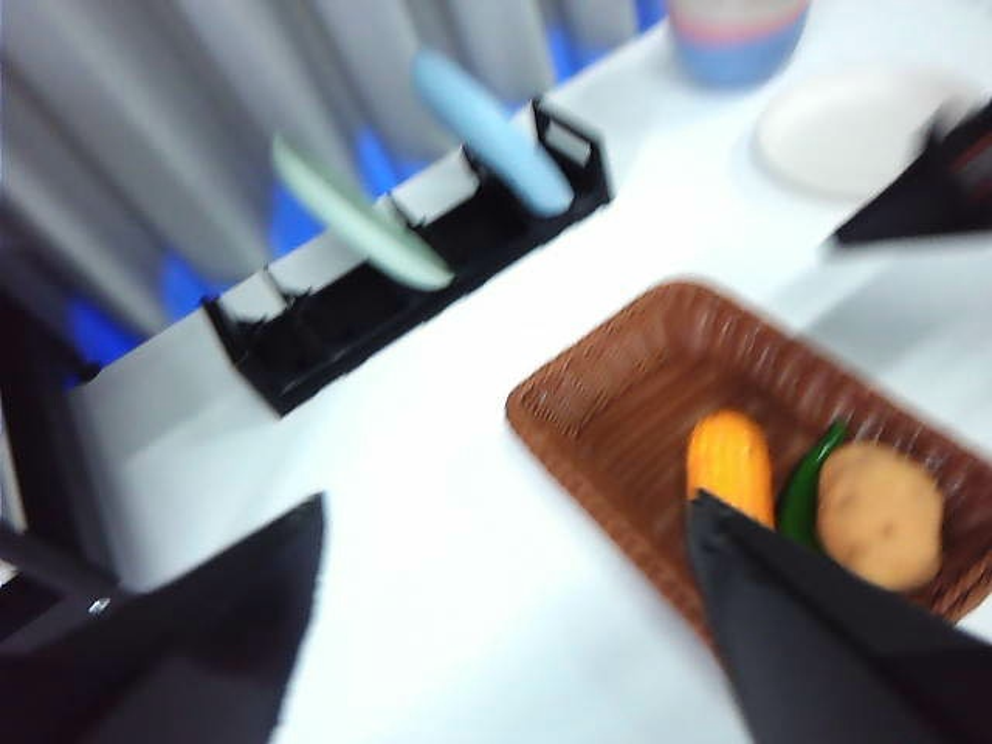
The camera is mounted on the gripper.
[INFO] the potato located at (879, 512) lateral offset from jaws: 0.211 metres to the right
[INFO] fingertip approach offset of the potato located at (879, 512): 0.234 metres
